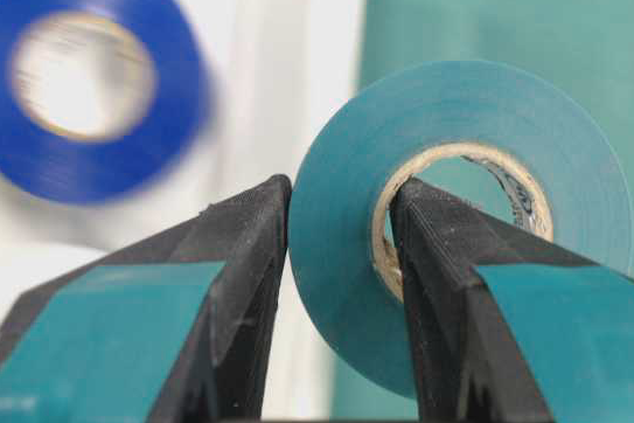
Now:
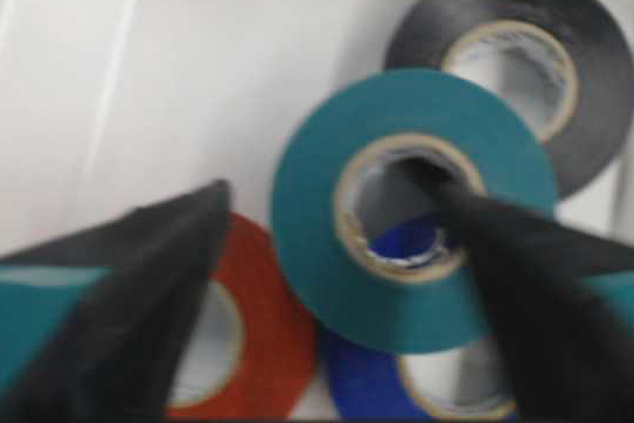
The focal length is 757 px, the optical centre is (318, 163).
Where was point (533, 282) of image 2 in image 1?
on the gripper
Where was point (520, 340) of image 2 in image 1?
on the gripper
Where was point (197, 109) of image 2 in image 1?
out of view
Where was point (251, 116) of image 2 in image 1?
out of view
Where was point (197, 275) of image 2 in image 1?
on the gripper
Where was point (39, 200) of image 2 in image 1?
out of view
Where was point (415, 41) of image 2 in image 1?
out of view
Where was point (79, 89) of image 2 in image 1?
out of view
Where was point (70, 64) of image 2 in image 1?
out of view
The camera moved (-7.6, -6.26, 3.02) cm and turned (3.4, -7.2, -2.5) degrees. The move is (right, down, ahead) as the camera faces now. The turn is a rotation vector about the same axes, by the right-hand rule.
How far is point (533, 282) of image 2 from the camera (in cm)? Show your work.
In image 1: it moves with the camera, so can't triangulate
Depth ≈ 11.5 cm
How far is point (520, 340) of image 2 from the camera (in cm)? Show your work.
In image 1: it moves with the camera, so can't triangulate
Depth ≈ 13.1 cm
